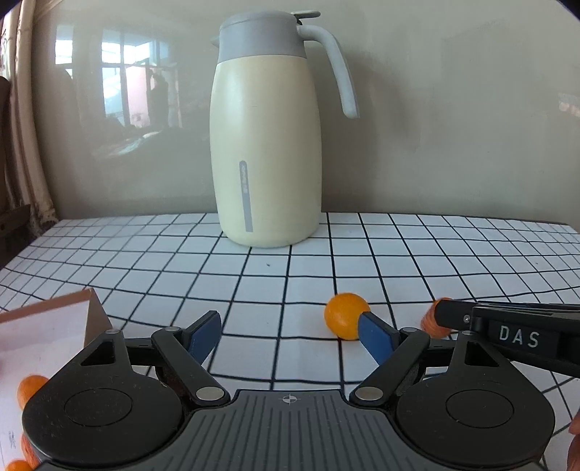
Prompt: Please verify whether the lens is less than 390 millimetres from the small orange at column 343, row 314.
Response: Yes.

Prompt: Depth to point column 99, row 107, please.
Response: Around 14.2 inches.

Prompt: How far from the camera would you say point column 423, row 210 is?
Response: Around 16.5 inches.

